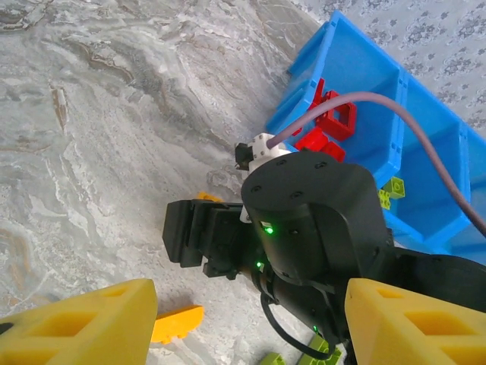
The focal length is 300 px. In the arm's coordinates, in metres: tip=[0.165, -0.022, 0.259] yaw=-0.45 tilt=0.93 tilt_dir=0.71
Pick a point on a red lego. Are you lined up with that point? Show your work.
Red lego: at (336, 122)
Spot straight below the gripper: (136, 299)
Offset right in the picture ≈ 0.272 m
Offset up in the picture ≈ 0.270 m
Picture right, in the arm's axes = (cos(yaw), sin(yaw)) = (cos(-0.45), sin(-0.45)) = (0.900, -0.435)
Picture up, in the arm's axes = (-sin(yaw), cos(yaw)) = (0.435, 0.900)
Move = offset right * picture right + offset up * picture up = 0.272 * (0.900, -0.435) + 0.270 * (0.435, 0.900) = (0.362, 0.125) m
Target = tip + move = (0.165, -0.022) + (0.362, 0.125) = (0.527, 0.103) m
Length of the move = sqrt(0.362^2 + 0.125^2) = 0.383 m
Lined up (within 0.02 m)? 0.383 >= 0.02, so no
